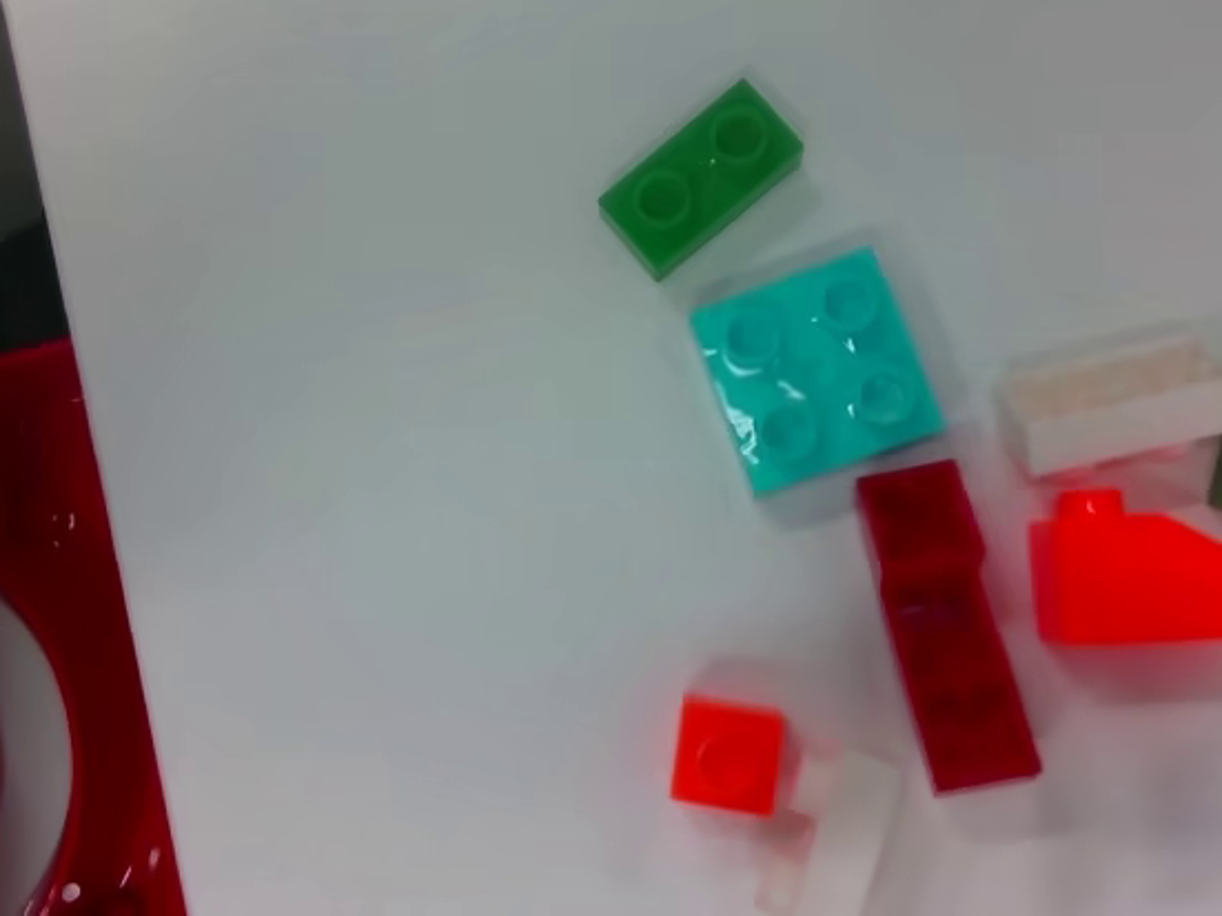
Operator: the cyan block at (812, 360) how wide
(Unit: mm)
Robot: Around 31 mm.
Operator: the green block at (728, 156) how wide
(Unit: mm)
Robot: Around 17 mm.
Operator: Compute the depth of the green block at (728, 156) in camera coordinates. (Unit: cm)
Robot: Around 21.7 cm.
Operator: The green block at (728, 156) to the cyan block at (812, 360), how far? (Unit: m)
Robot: Around 0.036 m.
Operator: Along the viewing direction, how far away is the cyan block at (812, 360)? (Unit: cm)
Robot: Around 21.2 cm.
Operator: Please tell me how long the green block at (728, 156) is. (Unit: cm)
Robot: Around 3.2 cm.
